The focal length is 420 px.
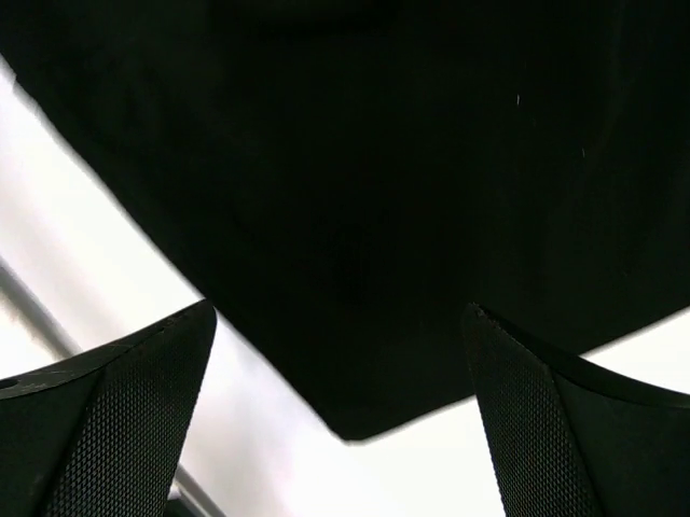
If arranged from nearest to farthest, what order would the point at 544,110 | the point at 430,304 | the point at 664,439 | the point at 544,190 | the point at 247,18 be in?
the point at 664,439, the point at 247,18, the point at 544,110, the point at 544,190, the point at 430,304

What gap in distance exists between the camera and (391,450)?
332 mm

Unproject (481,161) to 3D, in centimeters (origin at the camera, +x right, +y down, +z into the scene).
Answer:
(6.1, -4.5, 20.3)

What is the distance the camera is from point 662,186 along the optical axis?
21.6 centimetres

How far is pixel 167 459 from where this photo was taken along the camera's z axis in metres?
0.111

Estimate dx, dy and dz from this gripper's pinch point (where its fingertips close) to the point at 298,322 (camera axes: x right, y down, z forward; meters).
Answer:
(-0.028, 0.021, 0.103)

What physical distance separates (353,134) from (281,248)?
0.071m

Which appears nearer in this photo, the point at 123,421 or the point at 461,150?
the point at 123,421

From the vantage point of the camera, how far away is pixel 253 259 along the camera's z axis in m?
0.227

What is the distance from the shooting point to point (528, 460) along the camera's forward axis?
3.62 inches

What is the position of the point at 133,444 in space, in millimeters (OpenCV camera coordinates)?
(-50, 43, 95)

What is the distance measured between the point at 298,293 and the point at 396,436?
0.514 feet

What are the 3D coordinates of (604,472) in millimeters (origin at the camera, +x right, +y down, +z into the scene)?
(39, 34, 65)

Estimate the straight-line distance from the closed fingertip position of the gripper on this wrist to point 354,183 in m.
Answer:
0.079

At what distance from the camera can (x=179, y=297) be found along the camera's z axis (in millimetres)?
244

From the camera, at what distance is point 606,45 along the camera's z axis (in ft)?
0.587

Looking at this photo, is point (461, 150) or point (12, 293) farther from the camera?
point (12, 293)

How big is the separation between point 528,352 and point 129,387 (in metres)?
0.090

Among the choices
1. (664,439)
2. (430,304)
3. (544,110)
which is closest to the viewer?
(664,439)

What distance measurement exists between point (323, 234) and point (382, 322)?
0.070 meters

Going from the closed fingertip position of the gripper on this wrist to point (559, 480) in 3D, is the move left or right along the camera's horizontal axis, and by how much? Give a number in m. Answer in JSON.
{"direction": "right", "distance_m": 0.044}

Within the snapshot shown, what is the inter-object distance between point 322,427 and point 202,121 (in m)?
0.229

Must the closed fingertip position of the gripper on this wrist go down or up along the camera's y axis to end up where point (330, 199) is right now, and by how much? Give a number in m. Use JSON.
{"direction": "up", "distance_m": 0.047}

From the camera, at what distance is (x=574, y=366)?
89 mm

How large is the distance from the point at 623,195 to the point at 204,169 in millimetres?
211

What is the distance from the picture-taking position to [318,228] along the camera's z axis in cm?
21.9

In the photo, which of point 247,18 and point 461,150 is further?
point 461,150
